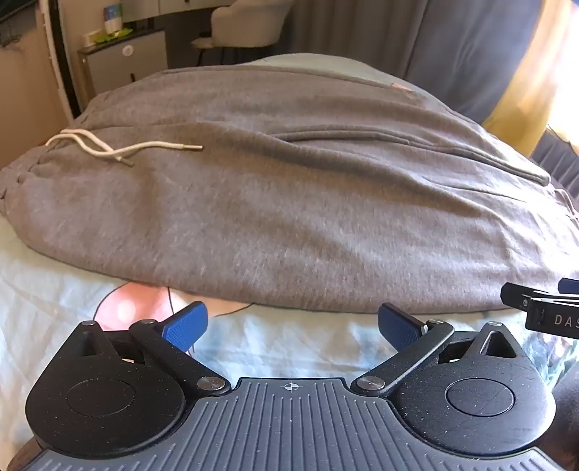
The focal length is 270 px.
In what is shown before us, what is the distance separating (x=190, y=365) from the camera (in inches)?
2.72

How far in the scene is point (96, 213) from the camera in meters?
0.202

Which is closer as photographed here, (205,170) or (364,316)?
(364,316)

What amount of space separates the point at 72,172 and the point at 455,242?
419 mm

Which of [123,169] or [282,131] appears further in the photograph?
[282,131]

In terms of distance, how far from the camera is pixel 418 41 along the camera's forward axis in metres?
0.913

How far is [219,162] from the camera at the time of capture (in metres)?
0.247

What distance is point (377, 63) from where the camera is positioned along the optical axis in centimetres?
112.2

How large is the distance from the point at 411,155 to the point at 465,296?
0.205 metres

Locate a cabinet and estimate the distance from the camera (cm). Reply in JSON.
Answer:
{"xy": [122, 61], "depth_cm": 84.4}

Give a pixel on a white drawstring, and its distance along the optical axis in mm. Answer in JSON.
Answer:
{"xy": [108, 148], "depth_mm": 246}

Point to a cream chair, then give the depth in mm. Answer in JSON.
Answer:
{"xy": [250, 21], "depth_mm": 986}

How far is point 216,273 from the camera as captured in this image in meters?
0.184

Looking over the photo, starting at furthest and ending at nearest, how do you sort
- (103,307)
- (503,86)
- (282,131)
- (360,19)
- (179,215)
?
(360,19) → (503,86) → (282,131) → (179,215) → (103,307)

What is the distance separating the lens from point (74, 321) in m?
0.146

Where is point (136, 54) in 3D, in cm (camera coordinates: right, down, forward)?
(-73.5, -86.1, 86.7)

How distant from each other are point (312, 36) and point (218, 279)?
5.353 feet

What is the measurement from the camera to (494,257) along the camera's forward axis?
0.734 ft

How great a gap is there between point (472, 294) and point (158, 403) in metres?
0.232

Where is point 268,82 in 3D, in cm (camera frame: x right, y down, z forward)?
(-4.5, -25.2, 37.6)

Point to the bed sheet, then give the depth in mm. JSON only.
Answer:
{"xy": [282, 347], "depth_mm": 161}
